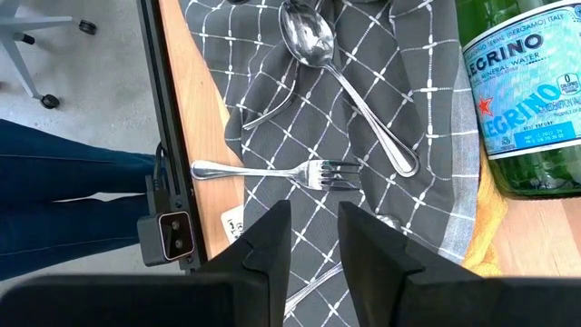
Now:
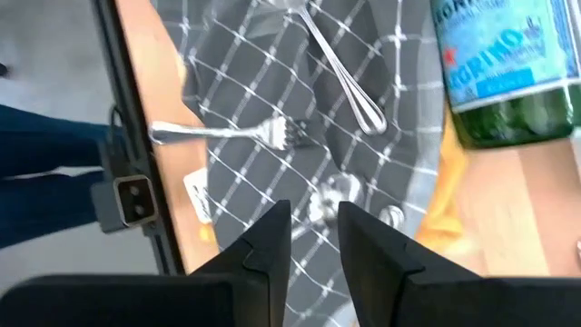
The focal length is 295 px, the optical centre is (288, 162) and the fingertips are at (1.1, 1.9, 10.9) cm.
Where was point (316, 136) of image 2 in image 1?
[352, 180]
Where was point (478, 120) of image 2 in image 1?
[517, 169]
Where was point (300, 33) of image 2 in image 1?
[336, 83]
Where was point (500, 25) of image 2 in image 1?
[536, 80]
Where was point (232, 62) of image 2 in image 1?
[274, 107]
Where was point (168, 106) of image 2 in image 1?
[210, 146]
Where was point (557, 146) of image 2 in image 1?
out of view
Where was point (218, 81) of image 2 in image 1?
[259, 125]
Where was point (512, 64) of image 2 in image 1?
[550, 116]
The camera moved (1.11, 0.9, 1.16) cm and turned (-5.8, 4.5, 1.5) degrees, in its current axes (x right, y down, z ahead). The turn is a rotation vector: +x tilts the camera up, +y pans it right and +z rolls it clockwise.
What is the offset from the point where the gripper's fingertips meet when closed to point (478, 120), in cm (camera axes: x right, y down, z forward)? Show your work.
Same point in image 1: (517, 169)
Lens distortion: small
Corrected for the turn = (517, 169) rotated by (5.8, -4.5, -1.5) degrees = (482, 134)
Parallax in y = 134 - 120 = 14 px
Pixels from centre = 134 - 162 = -28 px
Depth = (focal length * move down - pixels from centre * move ahead) / parallax = (295 * 0.9 - (-28) * 1.16) / 14 = (265.5 - (-32.48)) / 14 = 297.98 / 14 = 21.3 cm
Right of the camera ≈ 13.9 cm
Down from the camera ≈ -3.1 cm
From the fingertips = (right, down, depth) - fingertips = (13.9, -3.1, 21.3) - (1.1, 1.9, 10.9) = (12.8, -5.0, 10.4) cm
Between the fingers? no
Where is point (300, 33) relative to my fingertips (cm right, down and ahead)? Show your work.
Same point in image 1: (336, 83)
Lens distortion: small
Corrected for the turn = (336, 83) rotated by (5.8, -4.5, -1.5) degrees = (311, 50)
Parallax in y = 50 - 33 = 17 px
Pixels from centre = 50 - 162 = -112 px
Depth = (focal length * move down - pixels from centre * move ahead) / parallax = (295 * 0.9 - (-112) * 1.16) / 17 = (265.5 - (-129.92)) / 17 = 395.42 / 17 = 23.3 cm
Right of the camera = (x - centre x) * depth / focal length = (300 - 288) * 23.3 / 295 = 0.9 cm
Down from the camera = (y - centre y) * depth / focal length = (33 - 162) * 23.3 / 295 = -10.2 cm
From the fingertips = (right, down, depth) - fingertips = (0.9, -10.2, 23.3) - (1.1, 1.9, 10.9) = (-0.2, -12.1, 12.4) cm
Between the fingers? no
